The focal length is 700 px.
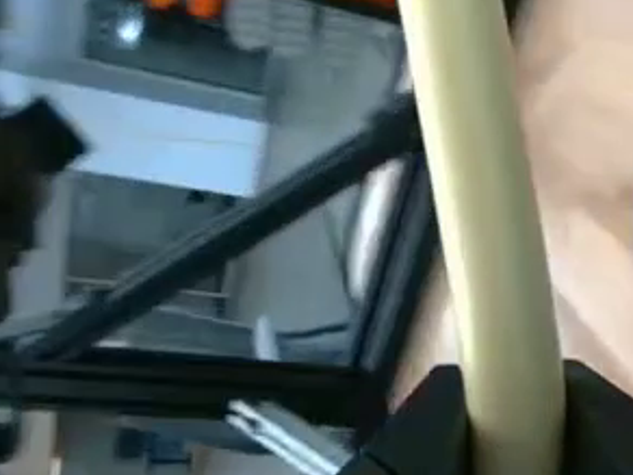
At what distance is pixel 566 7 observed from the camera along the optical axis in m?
0.322

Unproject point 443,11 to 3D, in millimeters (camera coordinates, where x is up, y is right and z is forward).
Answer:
(28, 16, 86)

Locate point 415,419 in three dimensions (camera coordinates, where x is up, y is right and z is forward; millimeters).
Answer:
(-22, 12, 82)

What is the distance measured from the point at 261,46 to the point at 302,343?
3.302 ft

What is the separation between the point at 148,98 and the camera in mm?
4369

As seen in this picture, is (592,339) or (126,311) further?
(126,311)

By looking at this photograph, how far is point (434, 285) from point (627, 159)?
19.1 centimetres

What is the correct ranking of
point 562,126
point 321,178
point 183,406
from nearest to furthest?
point 562,126 → point 321,178 → point 183,406

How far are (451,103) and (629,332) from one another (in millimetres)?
193

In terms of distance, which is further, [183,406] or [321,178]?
[183,406]

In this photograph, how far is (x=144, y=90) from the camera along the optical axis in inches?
171.90

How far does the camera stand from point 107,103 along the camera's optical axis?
436.4 cm

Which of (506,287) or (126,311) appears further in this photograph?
(126,311)

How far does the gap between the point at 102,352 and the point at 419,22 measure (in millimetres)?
406

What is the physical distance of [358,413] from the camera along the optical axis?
479 millimetres

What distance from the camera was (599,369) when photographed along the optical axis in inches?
10.16

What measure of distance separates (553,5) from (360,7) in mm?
1842

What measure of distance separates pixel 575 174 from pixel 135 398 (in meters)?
0.304

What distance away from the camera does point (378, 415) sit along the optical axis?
483 mm

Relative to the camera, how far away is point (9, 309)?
0.262m

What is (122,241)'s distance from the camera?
4.697 m

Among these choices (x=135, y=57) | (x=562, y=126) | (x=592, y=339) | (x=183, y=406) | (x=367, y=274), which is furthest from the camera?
(x=135, y=57)

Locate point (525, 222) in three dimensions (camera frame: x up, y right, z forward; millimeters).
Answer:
(2, 26, 84)
